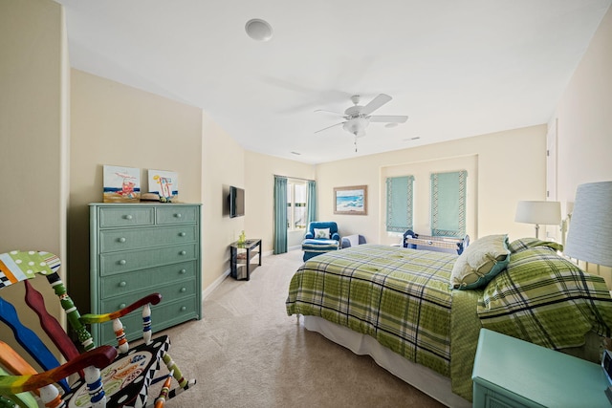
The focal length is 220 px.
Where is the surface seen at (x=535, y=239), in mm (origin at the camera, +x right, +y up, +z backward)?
(2080, -321, -2016)

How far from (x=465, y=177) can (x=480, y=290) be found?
12.0 ft

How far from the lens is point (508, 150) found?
12.6 feet

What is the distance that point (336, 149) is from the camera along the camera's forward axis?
17.0 feet

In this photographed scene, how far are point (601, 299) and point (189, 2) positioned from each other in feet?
9.35

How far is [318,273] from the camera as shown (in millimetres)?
2240

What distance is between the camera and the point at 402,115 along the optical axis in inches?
126

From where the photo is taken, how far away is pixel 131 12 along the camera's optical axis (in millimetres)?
1527

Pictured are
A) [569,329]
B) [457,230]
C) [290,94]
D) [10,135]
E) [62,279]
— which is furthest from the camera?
[457,230]

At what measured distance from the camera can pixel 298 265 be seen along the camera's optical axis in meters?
4.93

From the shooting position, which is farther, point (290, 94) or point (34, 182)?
point (290, 94)

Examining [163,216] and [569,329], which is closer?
[569,329]

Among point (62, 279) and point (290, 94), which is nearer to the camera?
point (62, 279)

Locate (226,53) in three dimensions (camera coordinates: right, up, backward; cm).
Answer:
(-69, 131, -192)

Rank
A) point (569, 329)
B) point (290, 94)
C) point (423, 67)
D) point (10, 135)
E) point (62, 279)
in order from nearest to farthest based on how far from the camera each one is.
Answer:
point (569, 329) < point (10, 135) < point (62, 279) < point (423, 67) < point (290, 94)

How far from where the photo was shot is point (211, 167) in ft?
11.4

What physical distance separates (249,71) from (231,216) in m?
2.55

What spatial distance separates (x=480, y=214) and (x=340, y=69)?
386 centimetres

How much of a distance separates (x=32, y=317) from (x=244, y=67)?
2476mm

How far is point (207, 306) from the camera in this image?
2916 millimetres

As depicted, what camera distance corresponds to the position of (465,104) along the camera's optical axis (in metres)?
2.87

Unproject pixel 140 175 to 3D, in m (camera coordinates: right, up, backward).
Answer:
(-1.83, 0.32, -2.45)

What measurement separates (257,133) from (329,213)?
3.40 meters
